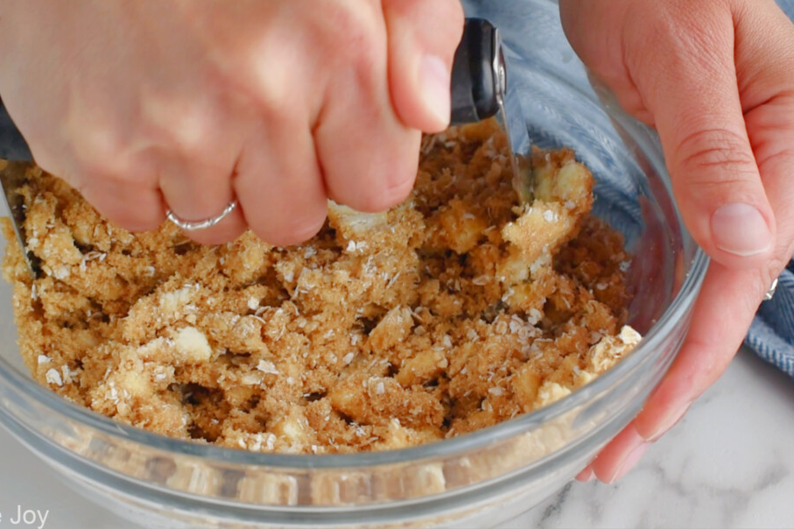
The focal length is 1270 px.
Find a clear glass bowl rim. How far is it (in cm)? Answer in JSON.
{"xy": [257, 456], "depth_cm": 28.1}
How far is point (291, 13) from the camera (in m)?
0.284
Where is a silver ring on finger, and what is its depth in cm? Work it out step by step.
Location: (200, 222)
Edge pixels: (172, 223), (235, 208)
Apparent span = √((235 − 172)² + (223 − 208)²) = 65 px
Physical span ≈ 1.6 cm
Depth = focal length × physical span / apparent span = 1270 × 1.6 / 65 = 31.3 cm
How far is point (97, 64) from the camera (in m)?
0.292
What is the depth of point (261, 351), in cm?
34.4
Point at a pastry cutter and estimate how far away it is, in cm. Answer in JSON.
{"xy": [465, 108], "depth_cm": 30.7}
